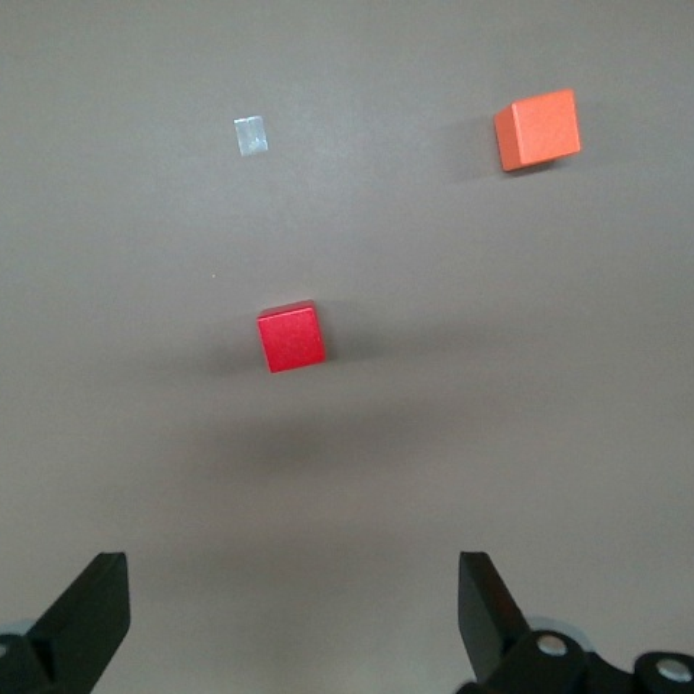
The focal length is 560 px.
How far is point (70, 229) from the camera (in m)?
0.498
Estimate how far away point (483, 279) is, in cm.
51.8
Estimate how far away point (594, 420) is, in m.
0.549
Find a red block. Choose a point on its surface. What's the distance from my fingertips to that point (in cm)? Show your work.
Where the fingertips would meet: pixel (294, 565), depth ≈ 16.4 cm
Red block: pixel (292, 337), depth ≈ 47.7 cm
Ahead = object depth − fingertip depth = 47.7 − 16.4 = 31.3 cm
Right of the fingertips ≈ -2.1 cm
Down from the fingertips ≈ -7.6 cm
Distance = √(ahead² + right² + down²) = √(31.3² + (-2.1)² + (-7.6)²) = 32.3 cm
